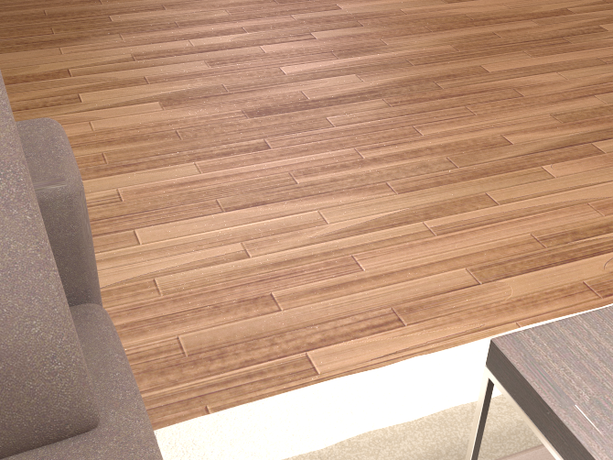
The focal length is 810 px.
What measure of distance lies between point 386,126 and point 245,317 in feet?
4.02

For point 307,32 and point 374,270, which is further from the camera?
point 307,32

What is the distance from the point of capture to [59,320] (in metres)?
1.03

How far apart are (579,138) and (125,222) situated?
171cm

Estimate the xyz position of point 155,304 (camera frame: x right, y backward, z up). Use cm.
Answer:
(-41, -218, -20)

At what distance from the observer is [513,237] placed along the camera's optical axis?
250 cm

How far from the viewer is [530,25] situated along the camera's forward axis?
4.07 m

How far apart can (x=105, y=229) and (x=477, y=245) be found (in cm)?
113

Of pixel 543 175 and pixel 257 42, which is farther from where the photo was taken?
pixel 257 42

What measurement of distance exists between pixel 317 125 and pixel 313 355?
127 centimetres

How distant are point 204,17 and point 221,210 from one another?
5.77 feet

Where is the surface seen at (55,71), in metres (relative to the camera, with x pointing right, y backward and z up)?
(-1.06, -3.43, 0.66)

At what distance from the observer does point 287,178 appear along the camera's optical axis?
276 centimetres

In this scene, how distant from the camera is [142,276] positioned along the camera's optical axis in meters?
2.29

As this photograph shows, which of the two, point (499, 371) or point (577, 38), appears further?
point (577, 38)

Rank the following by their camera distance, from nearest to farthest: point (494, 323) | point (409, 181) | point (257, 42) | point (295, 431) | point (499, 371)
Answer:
point (499, 371) < point (295, 431) < point (494, 323) < point (409, 181) < point (257, 42)

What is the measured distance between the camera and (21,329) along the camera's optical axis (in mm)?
992

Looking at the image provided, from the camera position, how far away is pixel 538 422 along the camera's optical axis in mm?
1184

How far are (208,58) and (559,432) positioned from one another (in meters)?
2.79

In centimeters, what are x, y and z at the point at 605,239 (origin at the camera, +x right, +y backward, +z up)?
(92, -251, -3)

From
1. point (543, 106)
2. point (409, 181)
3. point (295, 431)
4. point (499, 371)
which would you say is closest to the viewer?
point (499, 371)

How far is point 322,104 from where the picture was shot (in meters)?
3.25

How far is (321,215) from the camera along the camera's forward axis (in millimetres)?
2569
